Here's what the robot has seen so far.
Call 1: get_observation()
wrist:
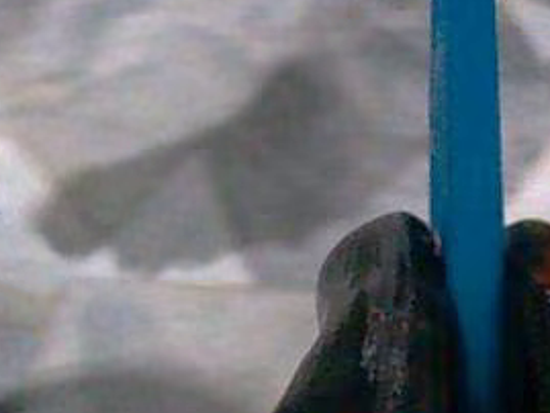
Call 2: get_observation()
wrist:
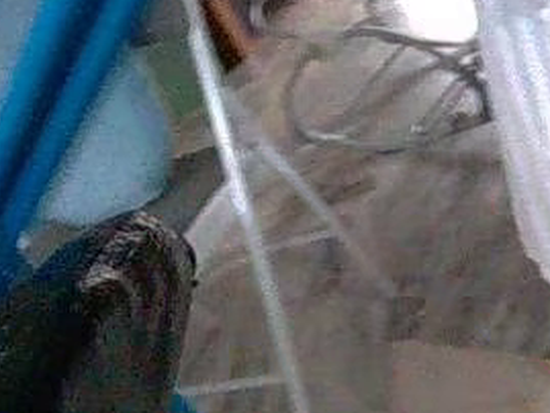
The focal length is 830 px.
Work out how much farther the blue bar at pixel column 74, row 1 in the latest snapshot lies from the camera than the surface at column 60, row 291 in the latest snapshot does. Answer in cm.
About 2.3 centimeters further away.

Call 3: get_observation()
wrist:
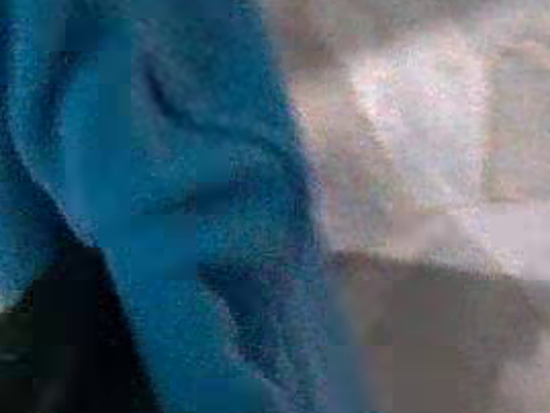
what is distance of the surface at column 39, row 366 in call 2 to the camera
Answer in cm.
The surface at column 39, row 366 in call 2 sits about 6.8 centimeters away.

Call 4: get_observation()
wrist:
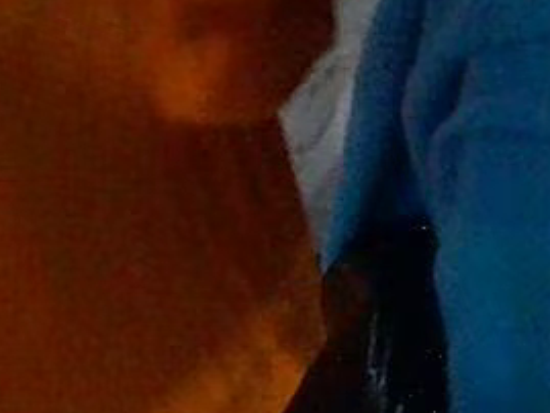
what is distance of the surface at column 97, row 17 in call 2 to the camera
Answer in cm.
10.1 centimeters, roughly.

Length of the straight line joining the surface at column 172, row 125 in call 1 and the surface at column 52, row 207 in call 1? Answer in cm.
Best guess: 15.1 centimeters.

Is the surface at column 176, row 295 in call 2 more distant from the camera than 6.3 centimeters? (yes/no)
Yes

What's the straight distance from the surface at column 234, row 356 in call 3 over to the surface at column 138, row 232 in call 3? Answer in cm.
About 1.4 centimeters.

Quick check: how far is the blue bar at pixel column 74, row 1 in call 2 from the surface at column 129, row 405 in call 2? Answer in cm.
About 4.7 centimeters.

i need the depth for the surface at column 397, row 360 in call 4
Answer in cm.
Maybe 6.5 centimeters.

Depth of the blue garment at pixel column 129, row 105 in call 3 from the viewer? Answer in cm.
Looks like 7.7 centimeters.

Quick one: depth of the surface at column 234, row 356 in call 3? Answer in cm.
Looks like 7.8 centimeters.

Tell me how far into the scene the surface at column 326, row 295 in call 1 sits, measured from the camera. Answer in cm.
Around 7.8 centimeters.

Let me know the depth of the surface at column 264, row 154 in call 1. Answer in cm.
Close to 90.4 centimeters.

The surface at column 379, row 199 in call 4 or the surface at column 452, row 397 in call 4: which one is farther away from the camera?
The surface at column 379, row 199 in call 4.

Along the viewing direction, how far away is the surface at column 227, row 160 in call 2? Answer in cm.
Looks like 105.1 centimeters.

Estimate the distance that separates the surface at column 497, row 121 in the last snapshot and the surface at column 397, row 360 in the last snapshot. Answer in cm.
It comes to 2.0 centimeters.

